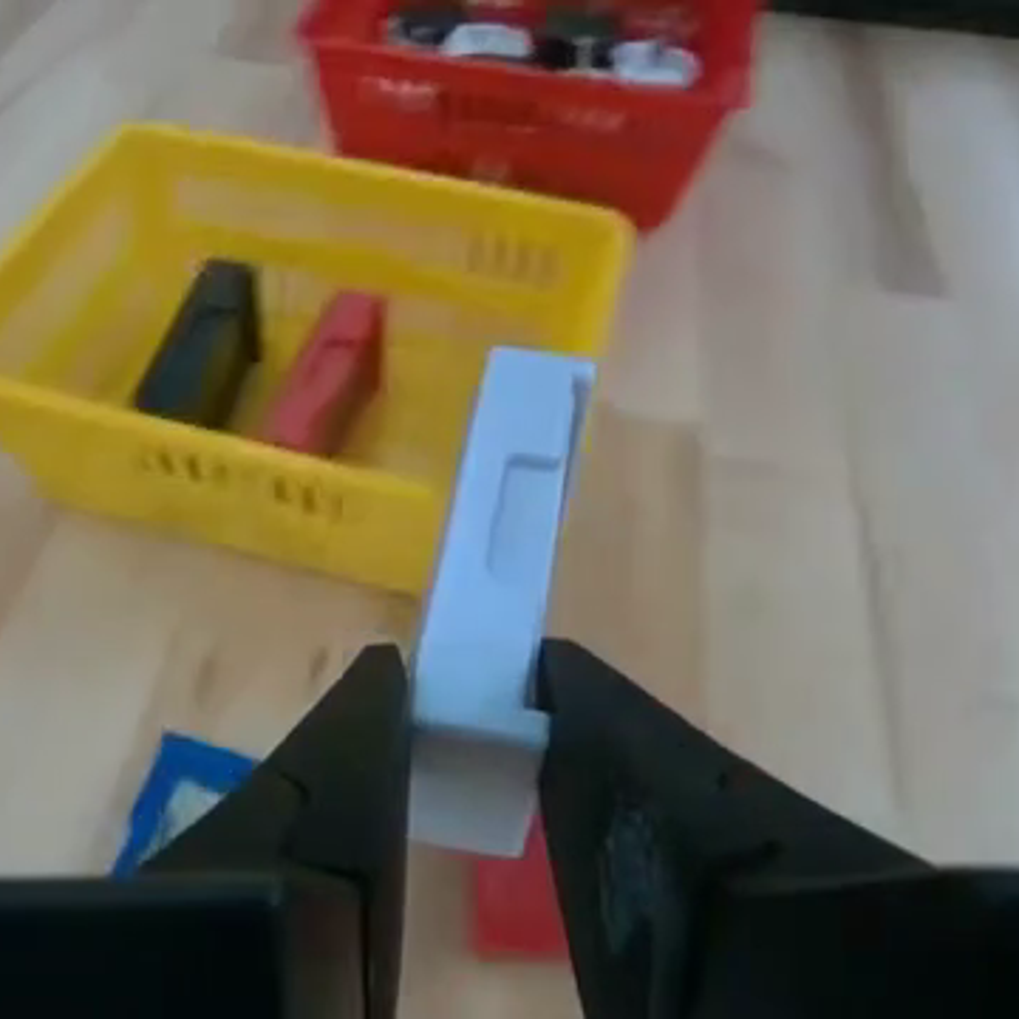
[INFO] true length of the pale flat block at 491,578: 7 cm
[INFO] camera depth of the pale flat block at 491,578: 11 cm
